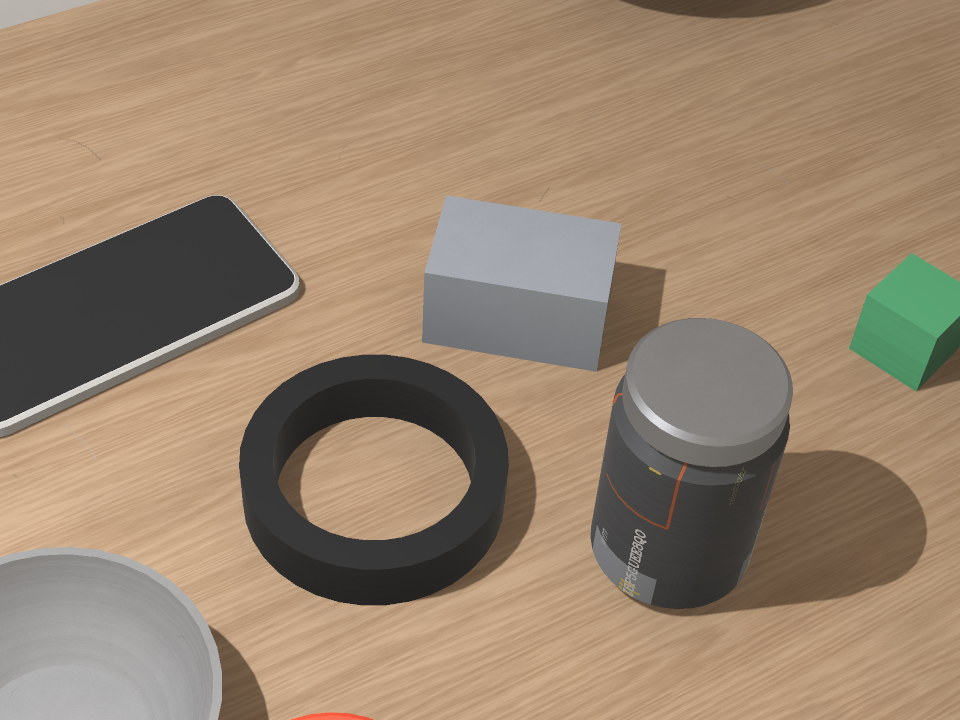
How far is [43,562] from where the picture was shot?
1.868 feet

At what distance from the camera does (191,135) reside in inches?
30.08

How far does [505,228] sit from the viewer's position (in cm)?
67.5

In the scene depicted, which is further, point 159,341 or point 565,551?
point 159,341

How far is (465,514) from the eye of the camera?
23.75 inches

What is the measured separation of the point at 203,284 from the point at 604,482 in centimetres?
20.7

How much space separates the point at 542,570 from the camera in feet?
2.03

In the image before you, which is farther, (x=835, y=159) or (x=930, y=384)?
(x=835, y=159)

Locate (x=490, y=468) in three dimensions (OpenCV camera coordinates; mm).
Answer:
(4, 41, 618)

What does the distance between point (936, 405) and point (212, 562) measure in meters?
0.30

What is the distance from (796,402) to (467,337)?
13.8 cm

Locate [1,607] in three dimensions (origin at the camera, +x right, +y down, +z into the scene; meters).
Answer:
(-0.166, 0.086, 0.571)

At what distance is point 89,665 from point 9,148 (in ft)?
0.92

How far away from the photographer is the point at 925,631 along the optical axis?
60.9 cm

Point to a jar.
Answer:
(690, 461)

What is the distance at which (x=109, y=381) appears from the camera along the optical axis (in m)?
0.66

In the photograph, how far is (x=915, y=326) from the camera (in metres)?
0.66

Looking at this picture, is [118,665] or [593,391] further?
[593,391]
